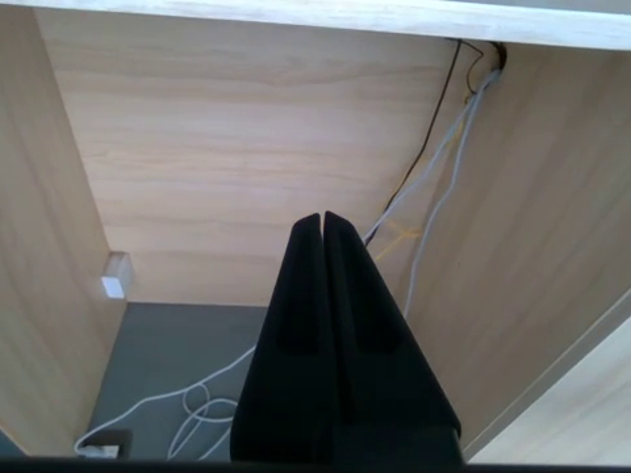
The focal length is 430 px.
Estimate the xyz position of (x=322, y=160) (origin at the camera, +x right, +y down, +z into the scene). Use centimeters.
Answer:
(0.9, -14.6, 86.6)

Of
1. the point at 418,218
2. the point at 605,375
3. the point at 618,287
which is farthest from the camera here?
the point at 418,218

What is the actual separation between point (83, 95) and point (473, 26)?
69.4cm

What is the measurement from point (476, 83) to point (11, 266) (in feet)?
2.578

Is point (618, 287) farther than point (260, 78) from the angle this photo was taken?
No

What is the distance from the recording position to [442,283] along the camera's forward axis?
86.7 cm

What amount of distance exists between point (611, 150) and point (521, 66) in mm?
229

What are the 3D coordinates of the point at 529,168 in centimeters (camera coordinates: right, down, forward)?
(29.3, -9.3, 62.7)

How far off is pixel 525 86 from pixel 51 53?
735 millimetres

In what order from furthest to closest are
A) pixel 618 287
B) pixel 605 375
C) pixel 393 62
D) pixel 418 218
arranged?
pixel 418 218, pixel 393 62, pixel 605 375, pixel 618 287

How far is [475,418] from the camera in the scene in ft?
2.347

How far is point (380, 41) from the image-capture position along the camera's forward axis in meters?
0.722

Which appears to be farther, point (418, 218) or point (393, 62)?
point (418, 218)

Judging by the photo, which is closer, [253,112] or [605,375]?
[605,375]

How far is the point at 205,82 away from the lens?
29.27 inches

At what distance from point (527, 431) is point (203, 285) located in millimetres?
775

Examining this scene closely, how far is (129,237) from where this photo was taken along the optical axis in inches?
38.46

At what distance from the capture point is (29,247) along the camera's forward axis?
2.186 ft

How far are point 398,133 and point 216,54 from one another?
35.5 centimetres

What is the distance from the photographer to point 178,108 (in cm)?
77.1

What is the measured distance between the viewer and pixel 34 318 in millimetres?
693

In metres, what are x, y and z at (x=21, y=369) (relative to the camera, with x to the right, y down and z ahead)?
(-0.474, 0.215, 0.664)

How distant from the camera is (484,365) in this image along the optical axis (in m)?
0.701
